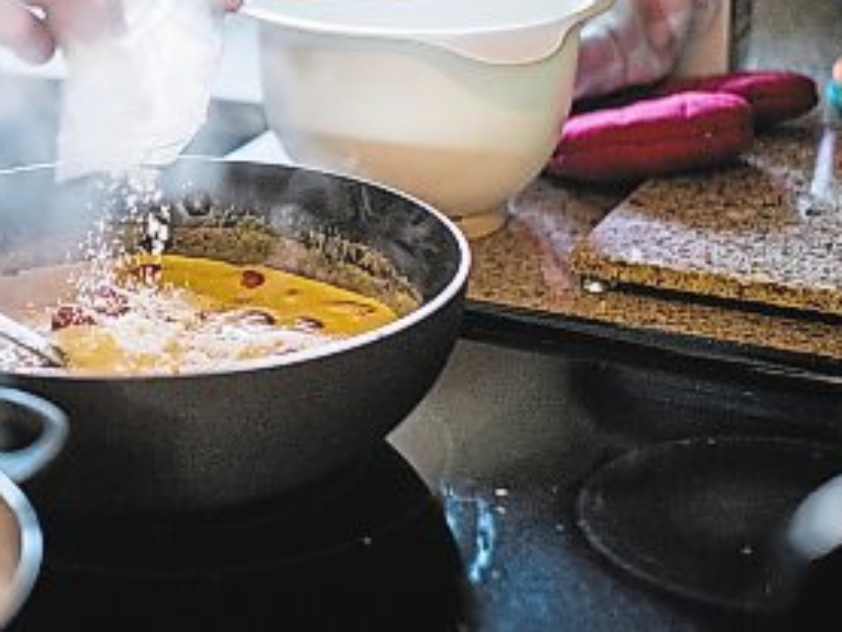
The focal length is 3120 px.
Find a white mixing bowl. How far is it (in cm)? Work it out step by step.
Location: (427, 83)
Endpoints: (262, 77), (572, 86)
Apparent size = sqrt((572 - 262)**2 + (86 - 77)**2) = 310 px
Actual size ~ 17.8 cm
Distance = focal length * actual size / apparent size = 3120 * 17.8 / 310 = 179.1 cm
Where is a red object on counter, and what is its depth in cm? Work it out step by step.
Location: (655, 138)
Endpoints: (548, 162), (752, 120)
Apparent size = sqrt((752 - 548)**2 + (162 - 120)**2) = 208 px
Actual size ~ 12.4 cm
Distance = focal length * actual size / apparent size = 3120 * 12.4 / 208 = 186.0 cm
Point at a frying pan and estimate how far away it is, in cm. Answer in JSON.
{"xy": [189, 408], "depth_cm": 140.9}
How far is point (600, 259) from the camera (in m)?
1.743
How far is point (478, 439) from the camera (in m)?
1.578
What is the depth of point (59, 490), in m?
1.451
